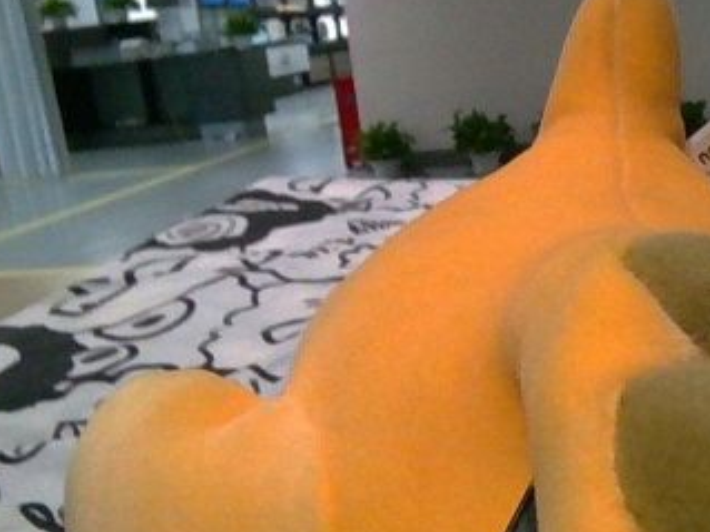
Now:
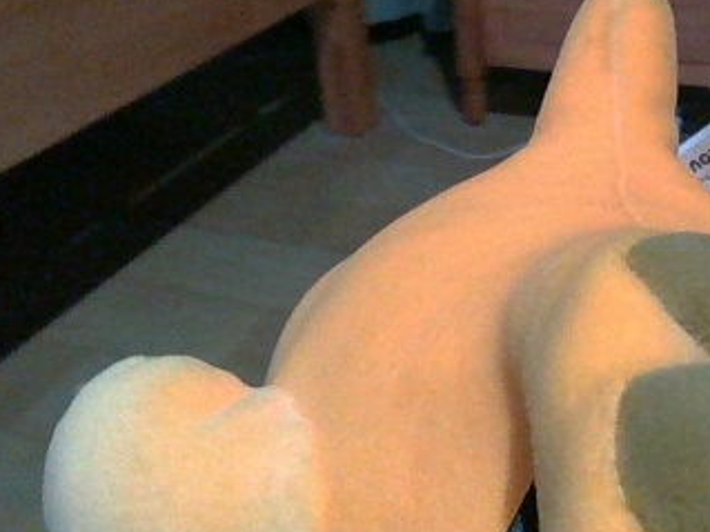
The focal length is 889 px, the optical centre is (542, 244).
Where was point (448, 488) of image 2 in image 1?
moved
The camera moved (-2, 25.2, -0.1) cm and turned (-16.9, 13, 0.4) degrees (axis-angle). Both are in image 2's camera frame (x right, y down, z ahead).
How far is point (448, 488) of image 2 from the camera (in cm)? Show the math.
Match in image 1: it moved, so can't triangulate
Depth ≈ 10.5 cm
